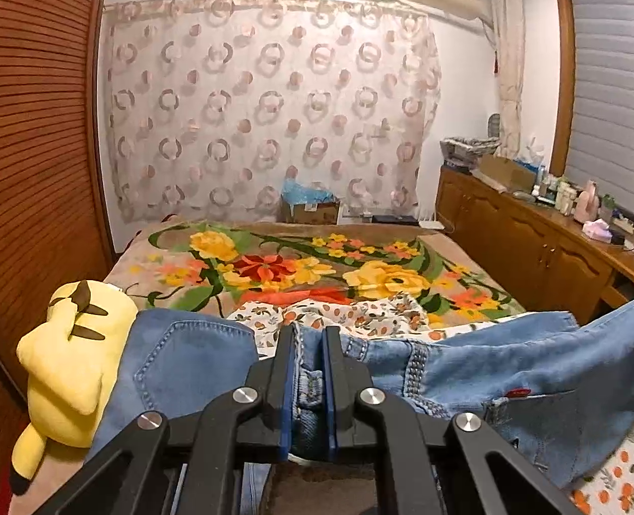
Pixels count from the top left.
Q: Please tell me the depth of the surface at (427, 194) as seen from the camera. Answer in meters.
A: Approx. 2.14 m
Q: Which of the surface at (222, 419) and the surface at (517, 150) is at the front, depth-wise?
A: The surface at (222, 419)
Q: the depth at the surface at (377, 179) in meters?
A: Approx. 2.02 m
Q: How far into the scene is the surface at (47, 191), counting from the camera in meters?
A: Approx. 0.59 m
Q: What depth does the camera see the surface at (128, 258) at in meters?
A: Approx. 0.95 m
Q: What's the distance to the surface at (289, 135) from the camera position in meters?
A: Approx. 1.81 m
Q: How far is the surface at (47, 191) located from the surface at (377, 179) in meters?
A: Approx. 1.85 m
